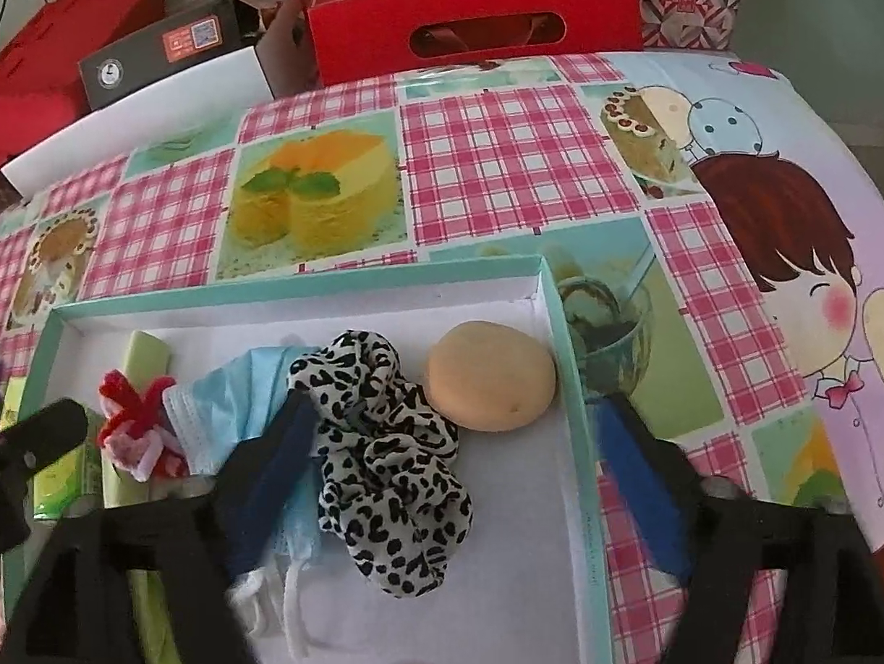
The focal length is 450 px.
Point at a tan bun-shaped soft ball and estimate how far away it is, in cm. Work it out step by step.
Location: (490, 378)
Edges: (426, 365), (555, 391)
Span in pixels = √((555 − 426)² + (391 − 365)²) = 132 px
Real span ≈ 4.7 cm
Depth = focal length × real span / span in pixels = 450 × 4.7 / 132 = 16.0 cm
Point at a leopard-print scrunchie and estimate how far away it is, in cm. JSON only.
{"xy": [394, 502], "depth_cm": 11.4}
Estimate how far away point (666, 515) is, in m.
0.068
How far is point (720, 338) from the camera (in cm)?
17.6
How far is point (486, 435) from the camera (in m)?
0.164
